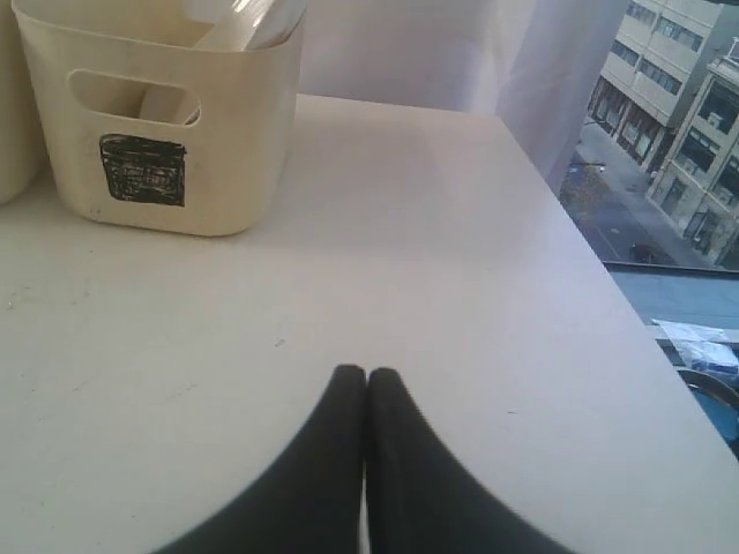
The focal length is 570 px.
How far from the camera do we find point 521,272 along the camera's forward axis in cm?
44.8

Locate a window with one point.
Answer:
(681, 139)

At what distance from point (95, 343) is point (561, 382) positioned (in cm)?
28.3

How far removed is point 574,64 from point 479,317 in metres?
0.54

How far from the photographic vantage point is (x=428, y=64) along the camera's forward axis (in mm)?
776

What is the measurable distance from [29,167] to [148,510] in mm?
289

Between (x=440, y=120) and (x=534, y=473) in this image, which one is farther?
(x=440, y=120)

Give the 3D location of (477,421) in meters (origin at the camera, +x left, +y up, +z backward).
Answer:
(-0.062, -0.096, -0.322)

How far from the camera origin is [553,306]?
416 mm

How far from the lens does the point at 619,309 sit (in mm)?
421

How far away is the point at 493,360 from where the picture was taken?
364mm

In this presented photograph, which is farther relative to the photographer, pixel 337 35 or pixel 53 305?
pixel 337 35

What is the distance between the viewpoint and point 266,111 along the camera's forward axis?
1.256 feet

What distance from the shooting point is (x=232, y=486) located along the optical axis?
0.28 metres

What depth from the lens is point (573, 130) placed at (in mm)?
861

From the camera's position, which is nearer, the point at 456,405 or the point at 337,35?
the point at 456,405

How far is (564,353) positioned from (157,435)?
9.91 inches

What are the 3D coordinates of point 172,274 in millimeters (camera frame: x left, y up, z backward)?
(137, -15, -402)
